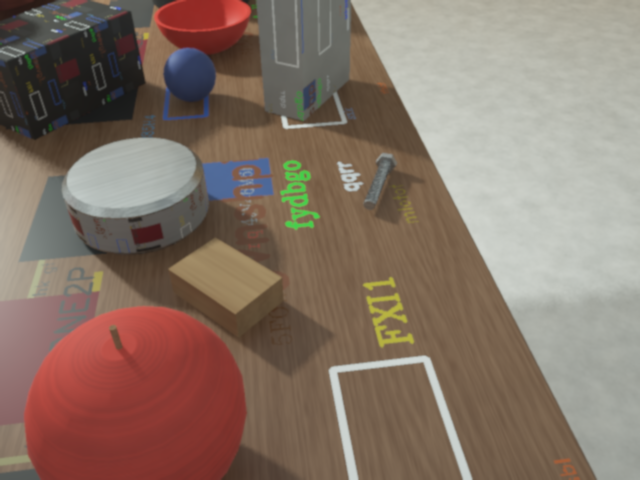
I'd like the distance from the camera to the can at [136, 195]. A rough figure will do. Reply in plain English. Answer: The can at [136, 195] lies at roughly 36 centimeters from the camera.
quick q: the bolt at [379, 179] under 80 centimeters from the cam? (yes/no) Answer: Yes.
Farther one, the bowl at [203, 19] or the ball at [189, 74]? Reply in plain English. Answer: Comparing the ball at [189, 74] and the bowl at [203, 19], the more distant object is the bowl.
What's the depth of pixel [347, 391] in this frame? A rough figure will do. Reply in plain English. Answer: The estimated depth of pixel [347, 391] from the camera is 29 centimeters.
